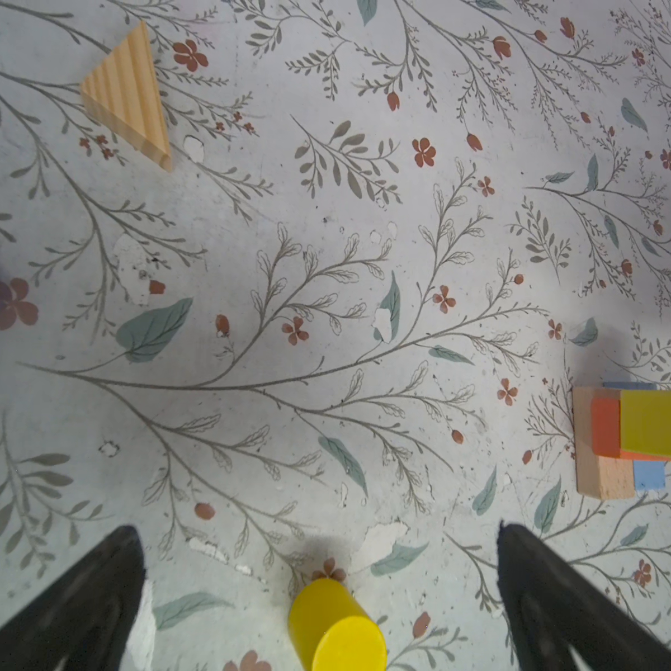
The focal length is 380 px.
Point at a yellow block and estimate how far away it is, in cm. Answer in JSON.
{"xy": [663, 417], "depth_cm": 18.4}
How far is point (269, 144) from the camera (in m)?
0.183
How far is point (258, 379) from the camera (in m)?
0.167
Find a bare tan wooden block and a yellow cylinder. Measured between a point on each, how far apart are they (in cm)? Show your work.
Bare tan wooden block: at (122, 101), depth ≈ 14.8 cm
Yellow cylinder: at (339, 641), depth ≈ 13.6 cm
Offset across the image ≈ 20.7 cm
Depth offset = 14.8 - 13.6 = 1.2 cm
Total distance = √(offset across the image² + depth offset²) = √(20.7² + 1.2²) = 20.7 cm
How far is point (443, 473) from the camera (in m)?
0.195
